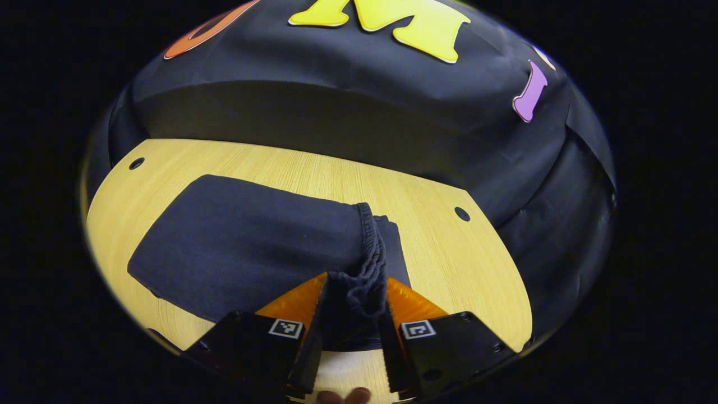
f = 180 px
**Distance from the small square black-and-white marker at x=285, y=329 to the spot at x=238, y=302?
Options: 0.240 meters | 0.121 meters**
0.121 meters

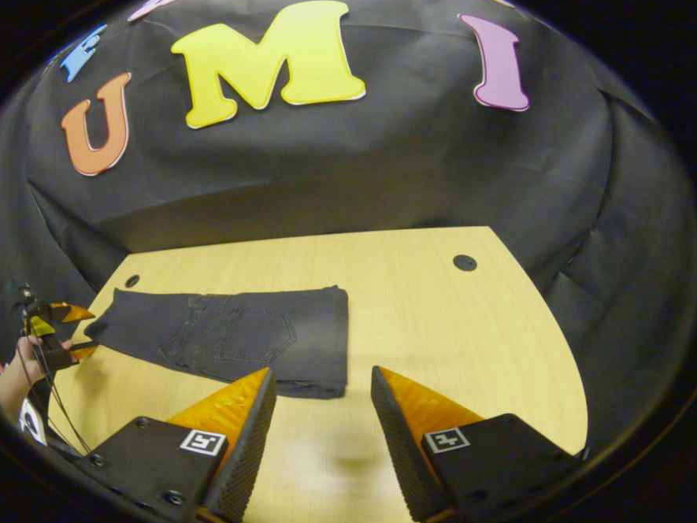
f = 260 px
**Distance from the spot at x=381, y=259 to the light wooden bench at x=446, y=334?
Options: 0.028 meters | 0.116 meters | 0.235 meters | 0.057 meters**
0.235 meters

